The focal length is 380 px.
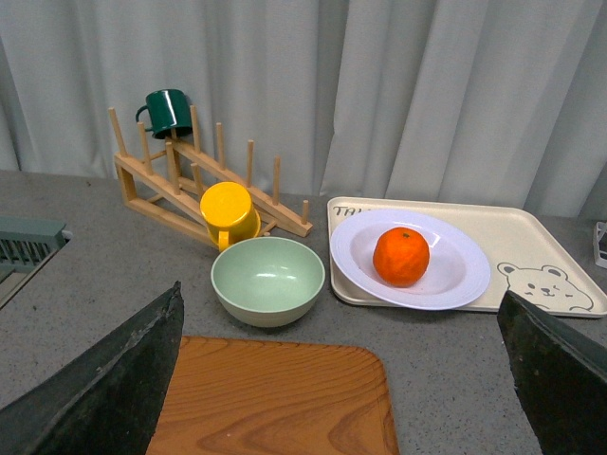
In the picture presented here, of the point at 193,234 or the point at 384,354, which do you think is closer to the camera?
the point at 384,354

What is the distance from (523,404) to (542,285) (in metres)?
0.556

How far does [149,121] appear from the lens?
67.9cm

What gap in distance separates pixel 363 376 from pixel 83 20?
67.7 centimetres

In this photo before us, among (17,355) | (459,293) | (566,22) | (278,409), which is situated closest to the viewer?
(278,409)

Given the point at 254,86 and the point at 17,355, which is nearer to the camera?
the point at 17,355

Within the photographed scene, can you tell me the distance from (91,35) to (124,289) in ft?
1.409

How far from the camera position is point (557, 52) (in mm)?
581

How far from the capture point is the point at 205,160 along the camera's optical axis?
65.2cm

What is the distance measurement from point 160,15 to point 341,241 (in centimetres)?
45.2

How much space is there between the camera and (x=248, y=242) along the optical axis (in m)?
0.496

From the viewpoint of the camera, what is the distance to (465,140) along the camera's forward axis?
673mm

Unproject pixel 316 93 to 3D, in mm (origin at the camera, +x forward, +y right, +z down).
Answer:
(634, 22, -235)

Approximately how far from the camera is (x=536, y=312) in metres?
0.087

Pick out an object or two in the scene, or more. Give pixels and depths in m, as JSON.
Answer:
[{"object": "green bowl", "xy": [267, 280], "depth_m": 0.509}]

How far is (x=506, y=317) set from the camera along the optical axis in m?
0.095

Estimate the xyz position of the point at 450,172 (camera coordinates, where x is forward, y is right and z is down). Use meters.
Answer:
(0.710, 0.276, -0.114)

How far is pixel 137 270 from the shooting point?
20.72 inches
